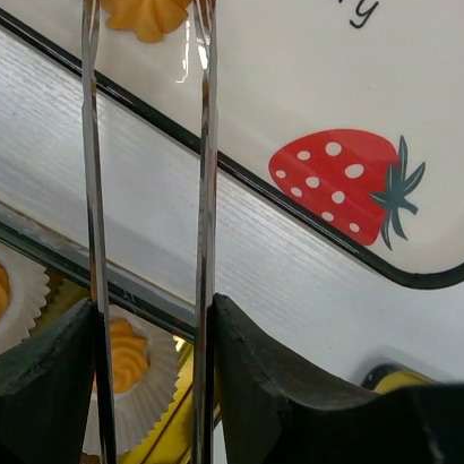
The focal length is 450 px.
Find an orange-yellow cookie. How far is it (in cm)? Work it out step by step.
Location: (147, 5)
Endpoints: (104, 8), (186, 8)
Apparent size = 186 − 104 = 82 px
Real size ≈ 3.8 cm
Distance from the camera = focal length × real size / apparent size = 450 × 3.8 / 82 = 20.9 cm
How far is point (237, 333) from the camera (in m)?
0.106
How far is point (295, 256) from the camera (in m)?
0.240
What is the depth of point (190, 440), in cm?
25.1
